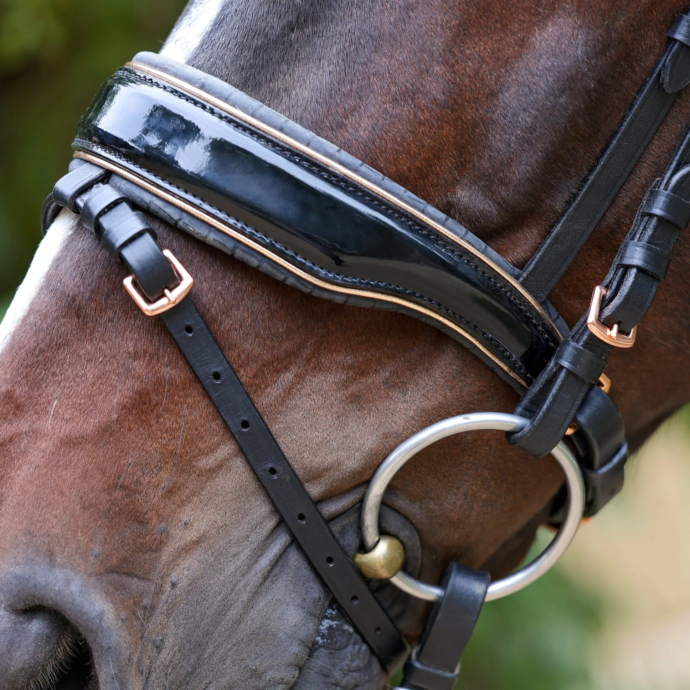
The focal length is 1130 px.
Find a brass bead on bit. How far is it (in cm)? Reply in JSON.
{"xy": [381, 559], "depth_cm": 41.1}
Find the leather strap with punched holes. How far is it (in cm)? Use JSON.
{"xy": [232, 401], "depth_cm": 38.8}
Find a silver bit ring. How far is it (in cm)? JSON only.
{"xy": [459, 428], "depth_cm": 39.9}
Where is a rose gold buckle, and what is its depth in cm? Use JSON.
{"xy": [167, 293], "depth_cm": 37.6}
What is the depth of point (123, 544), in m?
0.385
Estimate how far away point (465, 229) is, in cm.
38.8
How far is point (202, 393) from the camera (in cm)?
38.8
